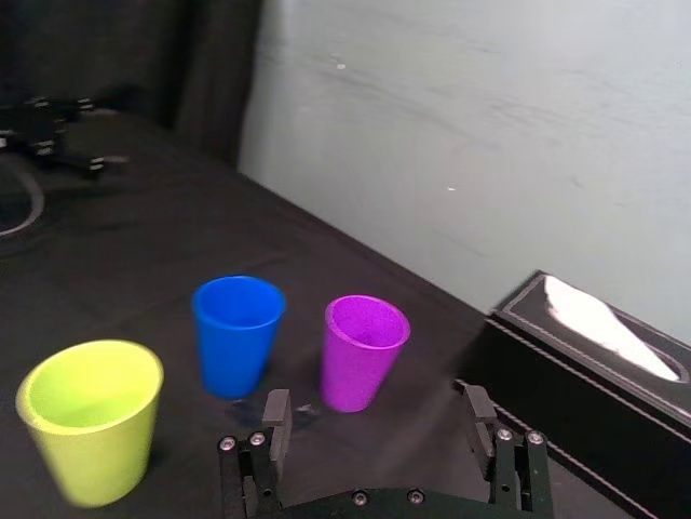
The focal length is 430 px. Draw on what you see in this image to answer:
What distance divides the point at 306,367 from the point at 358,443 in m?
0.087

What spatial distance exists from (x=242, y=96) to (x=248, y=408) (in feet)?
2.447

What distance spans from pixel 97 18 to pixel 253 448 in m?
0.887

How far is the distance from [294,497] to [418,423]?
0.410 ft

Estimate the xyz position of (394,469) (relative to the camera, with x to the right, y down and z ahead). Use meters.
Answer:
(0.033, 0.151, 0.315)

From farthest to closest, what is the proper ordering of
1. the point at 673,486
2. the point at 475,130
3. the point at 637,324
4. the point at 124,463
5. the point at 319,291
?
the point at 475,130 > the point at 319,291 > the point at 637,324 > the point at 673,486 > the point at 124,463

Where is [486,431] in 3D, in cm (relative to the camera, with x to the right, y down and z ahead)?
(5.0, 6.1, 15.6)

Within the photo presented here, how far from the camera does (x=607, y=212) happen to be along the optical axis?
2.075 feet

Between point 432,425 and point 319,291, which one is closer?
point 432,425

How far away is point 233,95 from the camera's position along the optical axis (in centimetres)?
89.6

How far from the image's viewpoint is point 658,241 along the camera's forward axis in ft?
1.978

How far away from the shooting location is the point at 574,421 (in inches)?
13.19

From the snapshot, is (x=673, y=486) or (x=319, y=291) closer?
(x=673, y=486)

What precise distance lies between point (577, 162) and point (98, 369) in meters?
0.667

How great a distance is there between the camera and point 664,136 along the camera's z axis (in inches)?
22.34

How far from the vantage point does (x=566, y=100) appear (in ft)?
2.059

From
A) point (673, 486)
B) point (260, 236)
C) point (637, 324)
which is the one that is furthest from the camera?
point (260, 236)

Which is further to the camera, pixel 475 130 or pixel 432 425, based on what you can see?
pixel 475 130

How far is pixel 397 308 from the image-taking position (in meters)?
0.495

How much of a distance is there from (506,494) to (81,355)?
23.2cm

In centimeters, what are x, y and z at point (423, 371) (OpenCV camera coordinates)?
(7.2, 10.2, 41.4)

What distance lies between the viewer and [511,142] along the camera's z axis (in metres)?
0.694

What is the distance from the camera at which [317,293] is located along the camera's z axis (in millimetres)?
485
